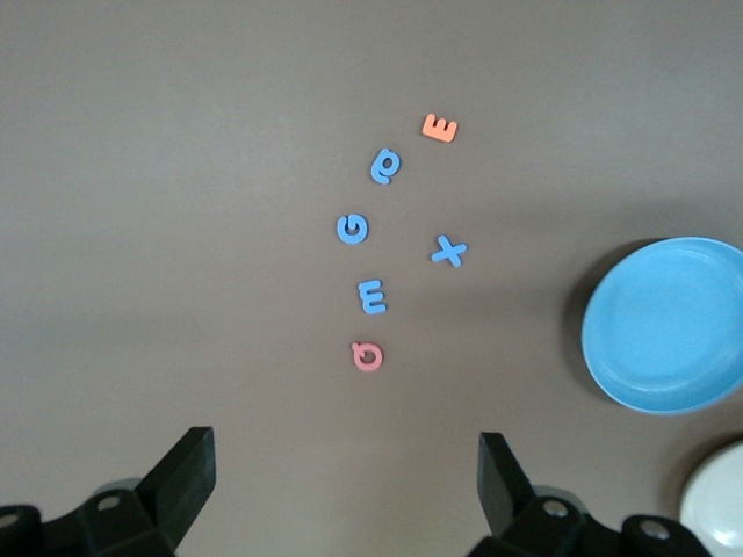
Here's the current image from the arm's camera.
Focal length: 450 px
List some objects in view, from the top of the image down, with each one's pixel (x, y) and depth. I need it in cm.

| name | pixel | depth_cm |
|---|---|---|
| orange letter | [433, 128] | 45.5 |
| blue letter | [382, 174] | 47.0 |
| blue letter | [352, 229] | 48.5 |
| blue letter | [447, 251] | 48.4 |
| blue letter | [369, 294] | 50.1 |
| blue plate | [663, 331] | 49.7 |
| pink letter | [360, 351] | 51.5 |

